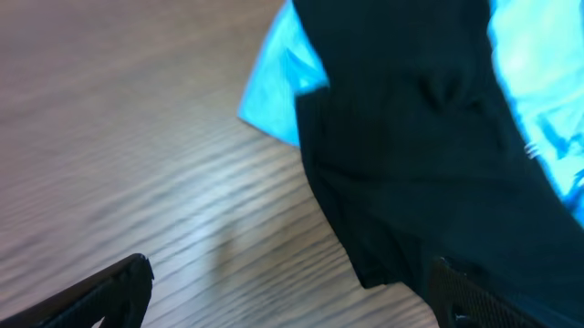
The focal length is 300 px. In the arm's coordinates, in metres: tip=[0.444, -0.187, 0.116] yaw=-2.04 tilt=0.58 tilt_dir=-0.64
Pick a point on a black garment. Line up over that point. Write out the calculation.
Black garment: at (432, 189)
Going straight down, the gripper lands at: (270, 233)
Error right in the picture ≈ 0.123 m
Error up in the picture ≈ 0.033 m
Picture right, in the arm's axes = (cos(yaw), sin(yaw)) = (cos(-2.04), sin(-2.04)) = (-0.452, -0.892)
Picture up, in the arm's axes = (-sin(yaw), cos(yaw)) = (0.892, -0.452)
Move = error right × picture right + error up × picture up = 0.123 × (-0.452, -0.892) + 0.033 × (0.892, -0.452) = (-0.026, -0.125) m
Target = tip + move = (0.444, -0.187) + (-0.026, -0.125) = (0.418, -0.312) m
Distance to move = √((-0.026)² + (-0.125)²) = 0.128 m
Lined up before the move (within 0.02 m)? 0.128 ≥ 0.02, so no
